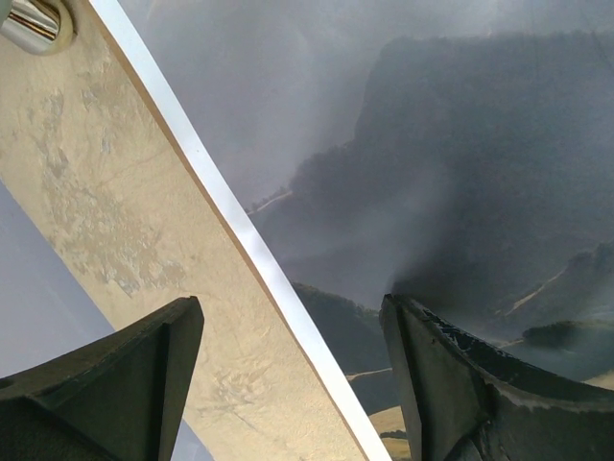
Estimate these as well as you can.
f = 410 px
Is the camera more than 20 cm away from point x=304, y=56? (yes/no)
No

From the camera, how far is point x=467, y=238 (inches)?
~5.0 in

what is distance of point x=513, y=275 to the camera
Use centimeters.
~12.5 cm

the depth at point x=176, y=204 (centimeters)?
~19.8 cm

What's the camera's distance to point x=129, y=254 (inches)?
~9.5 in

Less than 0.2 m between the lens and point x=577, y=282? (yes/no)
Yes

